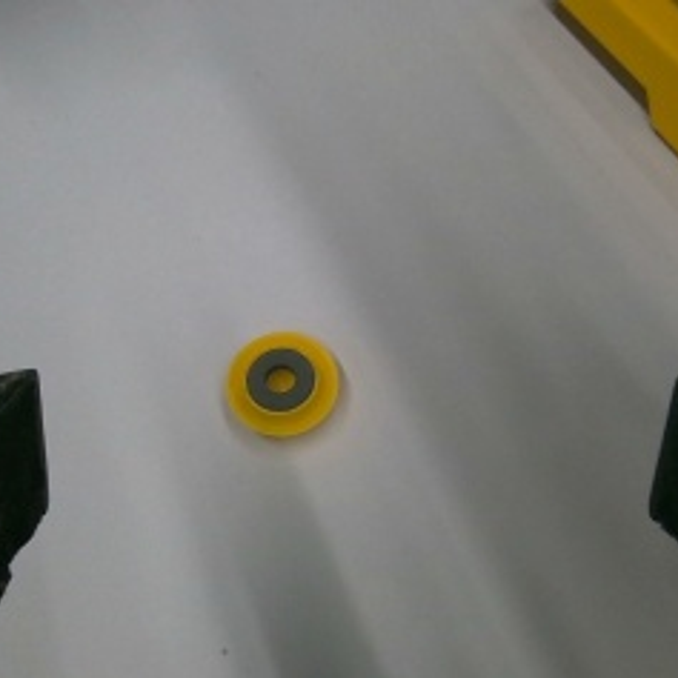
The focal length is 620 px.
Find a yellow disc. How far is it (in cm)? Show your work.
Pixel: (284, 393)
Endpoints: (227, 384), (339, 384)
Size in pixels = 339 - 227 = 112 px
Actual size ~ 3.0 cm
Distance from the camera = focal length * actual size / size in pixels = 620 * 3.0 / 112 = 16.6 cm
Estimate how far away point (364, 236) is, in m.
0.19
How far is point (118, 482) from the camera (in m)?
0.16
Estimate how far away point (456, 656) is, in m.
0.14
